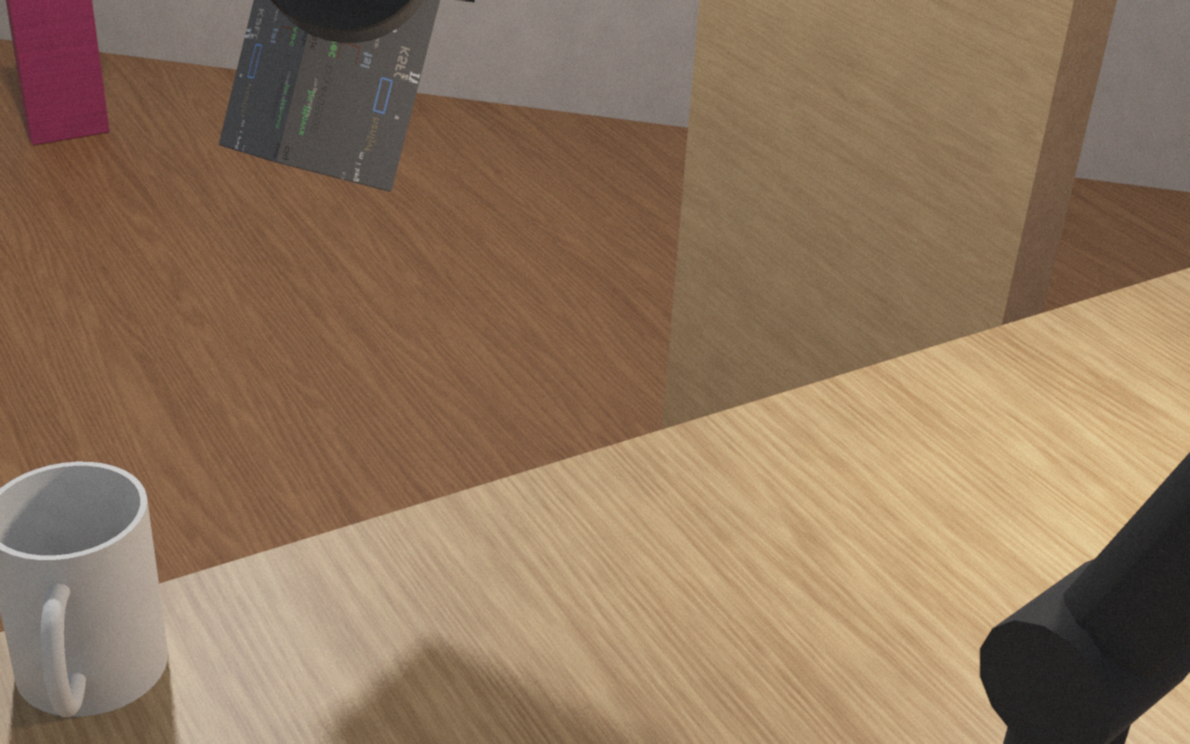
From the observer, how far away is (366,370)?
8.973 feet

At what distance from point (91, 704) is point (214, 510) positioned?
165.7cm

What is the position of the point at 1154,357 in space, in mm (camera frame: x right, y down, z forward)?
(397, -10, 1105)

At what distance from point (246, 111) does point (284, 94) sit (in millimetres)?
37

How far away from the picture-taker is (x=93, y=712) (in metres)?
0.77

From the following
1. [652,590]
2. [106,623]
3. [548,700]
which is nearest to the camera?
[106,623]

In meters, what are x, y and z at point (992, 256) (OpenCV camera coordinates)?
(0.445, -0.130, 1.743)

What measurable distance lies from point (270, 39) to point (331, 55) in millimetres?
40

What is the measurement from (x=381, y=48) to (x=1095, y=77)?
3.459 feet

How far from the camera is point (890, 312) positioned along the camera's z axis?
6.325ft

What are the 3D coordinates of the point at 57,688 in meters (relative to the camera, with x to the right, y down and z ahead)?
(-0.246, 0.145, 0.711)

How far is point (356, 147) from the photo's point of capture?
0.80 metres

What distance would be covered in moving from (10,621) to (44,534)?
0.06 meters

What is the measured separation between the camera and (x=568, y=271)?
3067 mm

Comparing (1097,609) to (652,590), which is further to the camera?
(652,590)

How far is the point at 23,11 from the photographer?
128.51 inches

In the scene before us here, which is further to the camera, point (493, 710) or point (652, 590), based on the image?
point (652, 590)

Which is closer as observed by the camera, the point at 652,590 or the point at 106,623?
the point at 106,623

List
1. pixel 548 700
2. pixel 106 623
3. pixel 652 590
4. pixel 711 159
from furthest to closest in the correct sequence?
pixel 711 159 → pixel 652 590 → pixel 548 700 → pixel 106 623

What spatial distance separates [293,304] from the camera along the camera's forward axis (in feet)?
9.55

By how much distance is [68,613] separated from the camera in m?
0.73

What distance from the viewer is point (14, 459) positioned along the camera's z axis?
2.47m

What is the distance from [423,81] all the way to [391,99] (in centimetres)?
300.7
